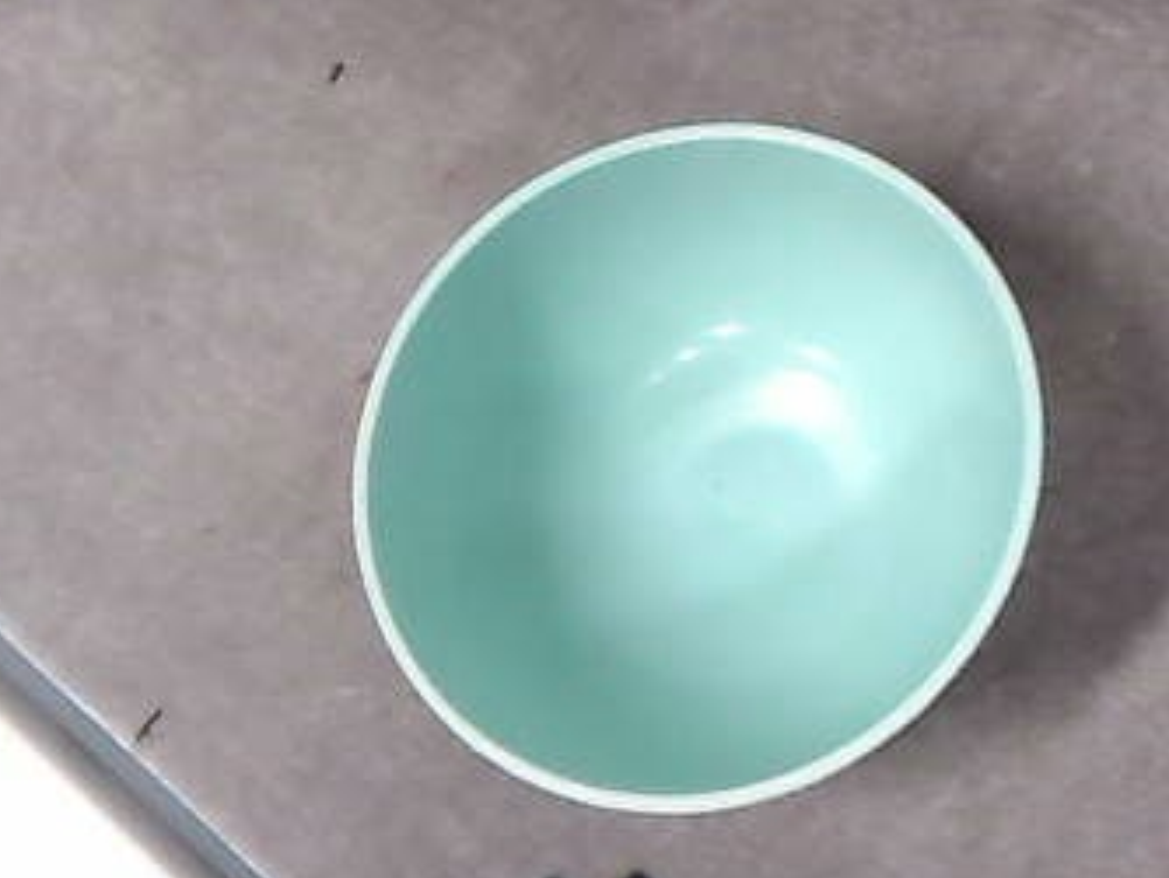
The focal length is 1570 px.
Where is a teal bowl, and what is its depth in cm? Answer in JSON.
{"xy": [694, 484], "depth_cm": 32.4}
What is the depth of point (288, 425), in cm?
35.9
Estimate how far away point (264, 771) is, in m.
0.342
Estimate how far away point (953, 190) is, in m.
0.319
